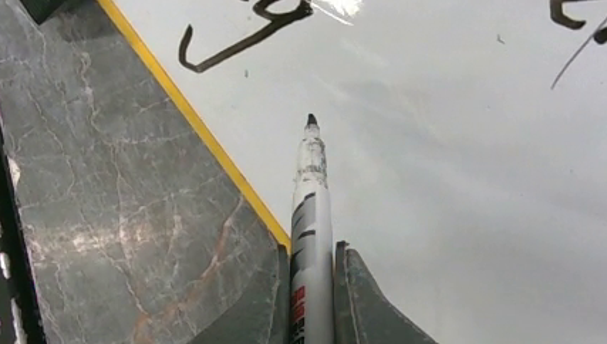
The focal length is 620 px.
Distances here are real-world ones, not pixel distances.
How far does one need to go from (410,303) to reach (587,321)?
6.2 cm

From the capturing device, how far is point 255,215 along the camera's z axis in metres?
0.271

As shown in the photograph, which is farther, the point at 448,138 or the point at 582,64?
the point at 448,138

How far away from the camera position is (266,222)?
0.250 metres

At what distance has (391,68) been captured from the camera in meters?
0.188

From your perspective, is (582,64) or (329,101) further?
(329,101)

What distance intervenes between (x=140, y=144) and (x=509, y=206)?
15.4 cm

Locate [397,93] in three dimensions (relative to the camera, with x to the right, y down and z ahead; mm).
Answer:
(29, -24, 191)

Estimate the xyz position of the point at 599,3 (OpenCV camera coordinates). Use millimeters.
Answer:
(73, -42, 151)

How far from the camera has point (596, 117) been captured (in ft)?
0.538

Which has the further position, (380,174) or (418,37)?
(380,174)

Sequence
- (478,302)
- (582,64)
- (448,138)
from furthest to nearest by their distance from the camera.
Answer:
1. (478,302)
2. (448,138)
3. (582,64)

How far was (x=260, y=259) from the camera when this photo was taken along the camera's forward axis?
0.897ft

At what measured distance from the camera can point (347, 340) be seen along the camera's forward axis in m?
0.090

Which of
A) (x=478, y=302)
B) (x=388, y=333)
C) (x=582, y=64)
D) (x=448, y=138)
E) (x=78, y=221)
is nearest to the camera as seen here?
(x=388, y=333)

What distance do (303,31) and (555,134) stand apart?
0.272 feet

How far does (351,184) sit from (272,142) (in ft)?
0.111

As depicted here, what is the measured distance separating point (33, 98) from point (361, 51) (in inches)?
5.75

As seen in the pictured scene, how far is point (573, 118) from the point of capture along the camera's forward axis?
0.548 ft

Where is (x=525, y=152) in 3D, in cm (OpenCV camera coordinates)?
(6.5, -0.6, 17.9)

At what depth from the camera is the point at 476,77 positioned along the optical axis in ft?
0.577

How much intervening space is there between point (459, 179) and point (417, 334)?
111 millimetres

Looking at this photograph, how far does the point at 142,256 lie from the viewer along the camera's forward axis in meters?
0.269
